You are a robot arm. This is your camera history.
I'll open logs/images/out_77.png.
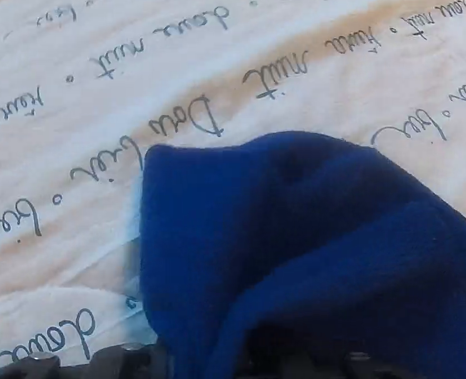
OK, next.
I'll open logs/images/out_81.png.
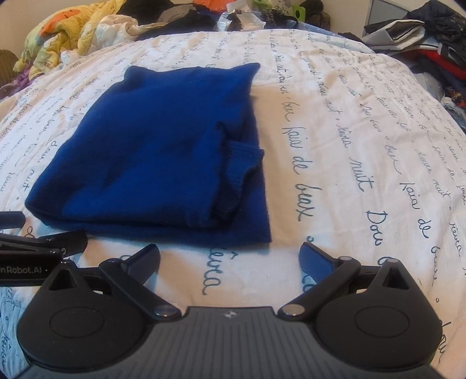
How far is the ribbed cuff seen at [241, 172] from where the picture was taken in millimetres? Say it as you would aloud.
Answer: one hundred fifty-nine millimetres
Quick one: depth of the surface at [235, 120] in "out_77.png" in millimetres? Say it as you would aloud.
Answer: two hundred twenty millimetres
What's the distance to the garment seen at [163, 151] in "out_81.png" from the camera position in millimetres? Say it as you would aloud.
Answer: one hundred eighty millimetres
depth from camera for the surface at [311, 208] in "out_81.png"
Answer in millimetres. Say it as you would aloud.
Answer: one hundred seventy-six millimetres
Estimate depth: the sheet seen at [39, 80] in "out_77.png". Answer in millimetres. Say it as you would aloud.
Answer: two hundred thirty millimetres
